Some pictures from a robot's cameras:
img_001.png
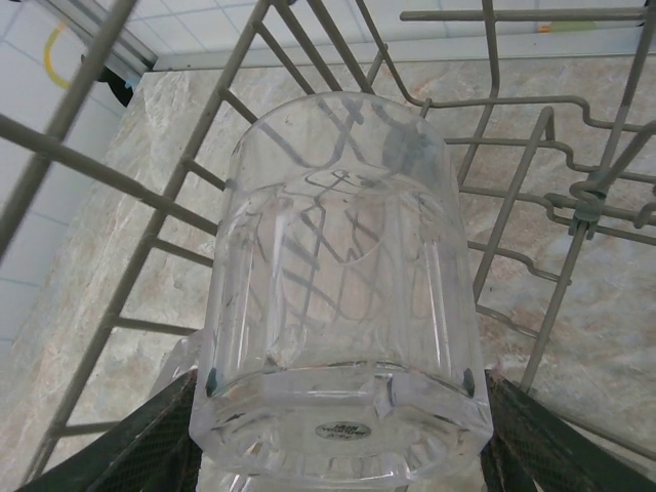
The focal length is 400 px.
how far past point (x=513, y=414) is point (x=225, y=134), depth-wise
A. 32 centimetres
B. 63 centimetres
A. 32 centimetres
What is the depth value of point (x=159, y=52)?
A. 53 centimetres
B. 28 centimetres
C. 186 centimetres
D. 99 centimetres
A. 53 centimetres
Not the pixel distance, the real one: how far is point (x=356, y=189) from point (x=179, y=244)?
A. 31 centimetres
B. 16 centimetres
A. 31 centimetres
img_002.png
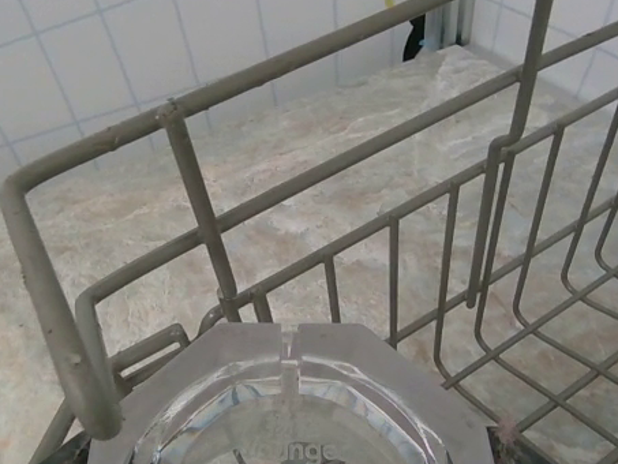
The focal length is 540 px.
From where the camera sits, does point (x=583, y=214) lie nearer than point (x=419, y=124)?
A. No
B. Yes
A. No
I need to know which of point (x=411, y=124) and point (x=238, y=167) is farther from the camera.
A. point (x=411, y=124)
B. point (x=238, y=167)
B. point (x=238, y=167)
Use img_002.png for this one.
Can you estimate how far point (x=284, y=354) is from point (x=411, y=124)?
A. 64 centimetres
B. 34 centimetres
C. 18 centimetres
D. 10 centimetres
D. 10 centimetres
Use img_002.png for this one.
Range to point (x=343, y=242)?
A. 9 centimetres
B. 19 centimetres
B. 19 centimetres
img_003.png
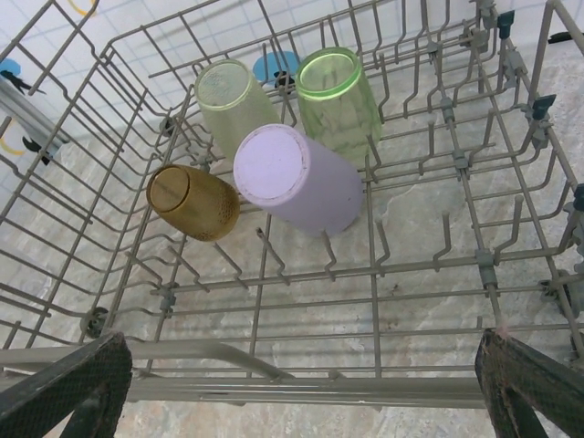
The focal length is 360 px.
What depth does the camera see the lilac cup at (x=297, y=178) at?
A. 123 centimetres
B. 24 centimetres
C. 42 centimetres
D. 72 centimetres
B. 24 centimetres
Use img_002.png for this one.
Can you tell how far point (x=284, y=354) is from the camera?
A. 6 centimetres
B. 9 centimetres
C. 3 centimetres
B. 9 centimetres
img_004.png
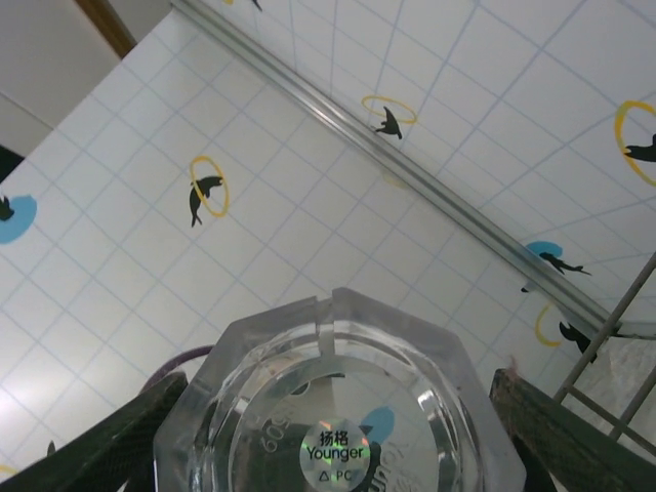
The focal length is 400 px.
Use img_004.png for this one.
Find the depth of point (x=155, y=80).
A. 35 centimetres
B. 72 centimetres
B. 72 centimetres
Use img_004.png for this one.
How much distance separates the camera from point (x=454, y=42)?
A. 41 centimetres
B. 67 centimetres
A. 41 centimetres
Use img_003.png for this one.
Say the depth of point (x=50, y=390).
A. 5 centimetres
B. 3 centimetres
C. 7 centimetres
C. 7 centimetres
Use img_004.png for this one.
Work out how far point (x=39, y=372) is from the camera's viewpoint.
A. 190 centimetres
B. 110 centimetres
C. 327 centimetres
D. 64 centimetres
D. 64 centimetres
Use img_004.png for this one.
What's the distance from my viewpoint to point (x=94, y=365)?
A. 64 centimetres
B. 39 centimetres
A. 64 centimetres
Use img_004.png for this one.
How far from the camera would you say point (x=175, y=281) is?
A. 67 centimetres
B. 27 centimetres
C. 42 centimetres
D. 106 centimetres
A. 67 centimetres
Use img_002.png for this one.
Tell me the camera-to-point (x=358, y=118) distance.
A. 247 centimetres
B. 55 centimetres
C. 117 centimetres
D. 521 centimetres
B. 55 centimetres
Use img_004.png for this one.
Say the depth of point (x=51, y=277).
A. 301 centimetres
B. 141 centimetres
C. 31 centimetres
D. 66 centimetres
D. 66 centimetres
